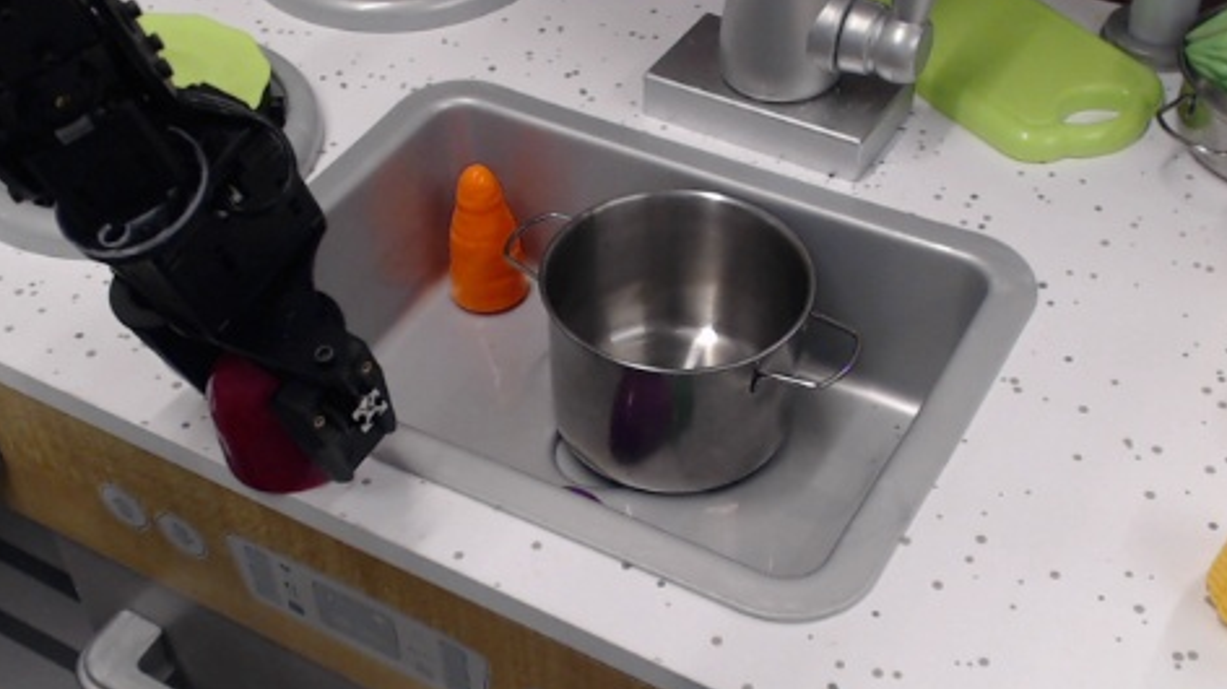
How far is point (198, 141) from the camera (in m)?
0.392
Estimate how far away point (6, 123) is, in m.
0.369
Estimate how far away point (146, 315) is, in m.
0.453
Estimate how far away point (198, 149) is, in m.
0.391
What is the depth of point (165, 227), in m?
0.381
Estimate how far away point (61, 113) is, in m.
0.357
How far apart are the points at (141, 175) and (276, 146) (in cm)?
4.1
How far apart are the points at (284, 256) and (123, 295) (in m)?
0.058
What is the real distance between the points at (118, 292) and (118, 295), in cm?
0.1
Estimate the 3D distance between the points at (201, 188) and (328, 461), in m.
0.093
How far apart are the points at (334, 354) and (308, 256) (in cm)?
3.4
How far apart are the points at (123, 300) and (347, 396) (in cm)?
8.0
